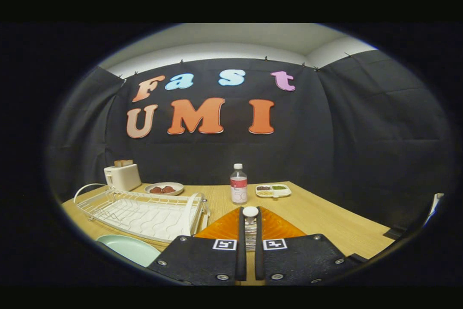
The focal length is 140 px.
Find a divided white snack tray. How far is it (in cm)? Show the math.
Pixel: (273, 190)
Opposite edges: (255, 191), (291, 191)
Apparent size = 291 - 255 = 36 px
Actual size ≈ 16.4 cm
Depth = focal length * actual size / apparent size = 140 * 16.4 / 36 = 63.8 cm
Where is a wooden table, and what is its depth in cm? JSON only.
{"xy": [332, 223], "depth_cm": 30.1}
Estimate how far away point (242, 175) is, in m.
0.494
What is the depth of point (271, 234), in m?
0.089
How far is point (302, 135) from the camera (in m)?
0.858
